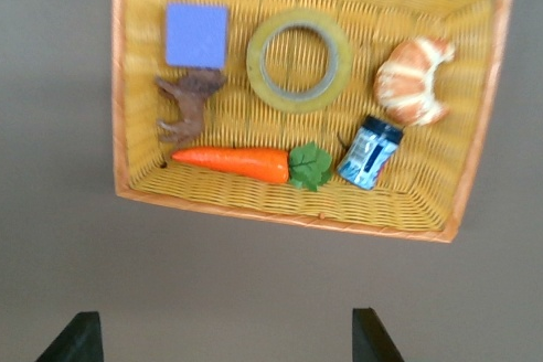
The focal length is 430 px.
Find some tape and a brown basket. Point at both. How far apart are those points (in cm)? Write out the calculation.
Tape: at (313, 98), depth ≈ 47.4 cm
Brown basket: at (387, 1), depth ≈ 46.0 cm
Offset in the image plane ≈ 13.0 cm
Depth offset = 47.4 - 46.0 = 1.4 cm
Straight-line distance = sqrt(offset in the image plane^2 + depth offset^2) = sqrt(13.0^2 + 1.4^2) = 13.1 cm
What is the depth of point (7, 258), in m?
0.58
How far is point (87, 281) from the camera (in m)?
0.58
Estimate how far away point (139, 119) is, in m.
0.48
